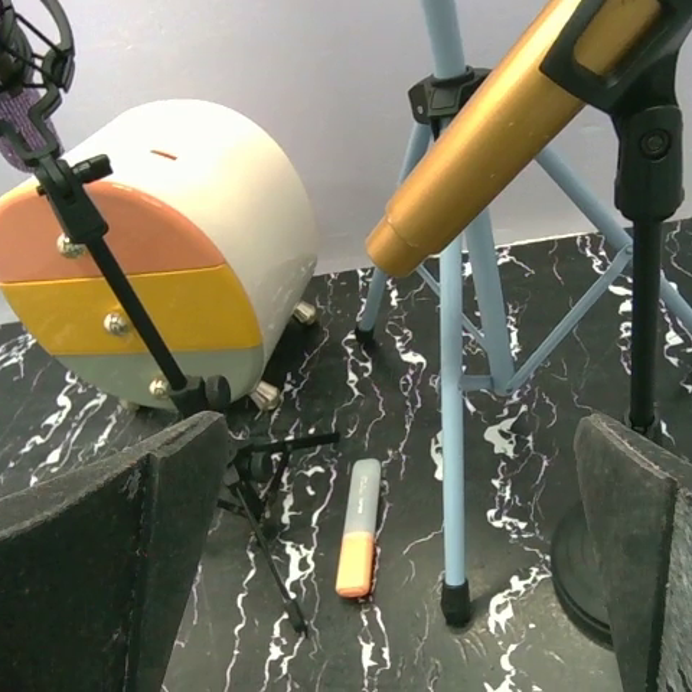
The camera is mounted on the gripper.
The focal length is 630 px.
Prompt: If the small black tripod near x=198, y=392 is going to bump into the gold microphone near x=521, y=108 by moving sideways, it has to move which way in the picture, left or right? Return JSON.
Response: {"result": "right"}

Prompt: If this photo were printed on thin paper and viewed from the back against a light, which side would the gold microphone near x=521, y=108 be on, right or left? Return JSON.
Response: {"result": "left"}

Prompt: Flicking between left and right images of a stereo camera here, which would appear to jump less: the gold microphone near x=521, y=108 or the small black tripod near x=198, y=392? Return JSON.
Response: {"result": "the small black tripod"}

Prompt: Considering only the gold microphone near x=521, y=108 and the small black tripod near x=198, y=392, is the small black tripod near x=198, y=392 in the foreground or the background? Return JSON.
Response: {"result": "the background"}

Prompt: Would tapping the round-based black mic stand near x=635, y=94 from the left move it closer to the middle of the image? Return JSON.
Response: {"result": "no"}

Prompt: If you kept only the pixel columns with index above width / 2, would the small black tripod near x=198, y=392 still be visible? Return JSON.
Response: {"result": "no"}

